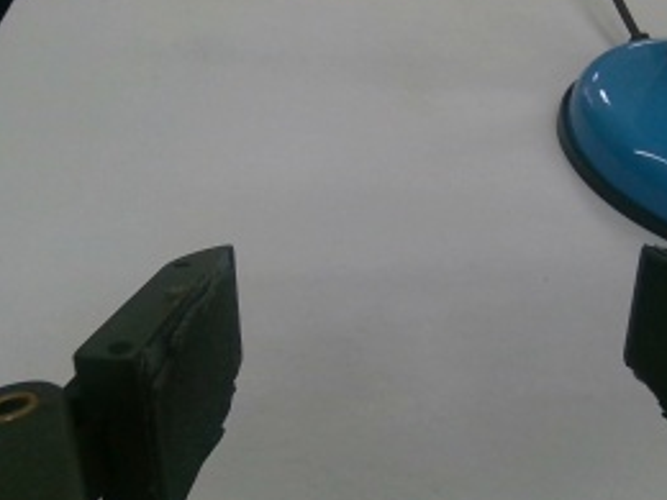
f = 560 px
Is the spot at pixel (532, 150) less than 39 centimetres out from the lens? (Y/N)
Y
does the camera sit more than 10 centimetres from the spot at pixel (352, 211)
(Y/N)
Y
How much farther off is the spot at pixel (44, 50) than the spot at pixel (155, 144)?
5 centimetres
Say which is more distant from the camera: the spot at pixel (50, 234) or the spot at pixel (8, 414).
the spot at pixel (50, 234)
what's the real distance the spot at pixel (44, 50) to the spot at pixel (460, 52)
21 centimetres
